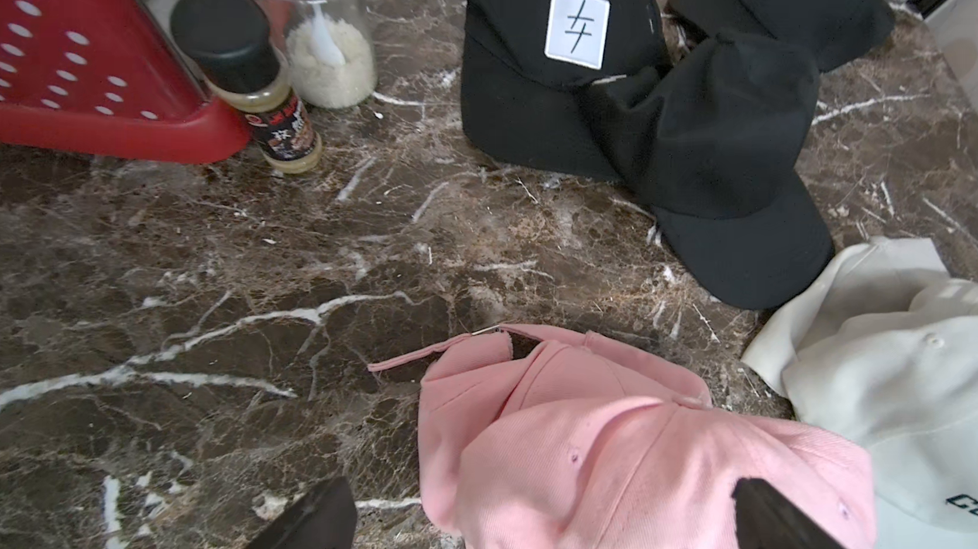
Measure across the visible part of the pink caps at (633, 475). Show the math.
Physical size ≈ 21.3 cm
Endpoints: (419, 475), (871, 475)
Size in pixels = 871 − 419 = 452 px
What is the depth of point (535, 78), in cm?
32.0
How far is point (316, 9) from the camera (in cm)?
23.3
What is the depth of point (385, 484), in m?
0.23
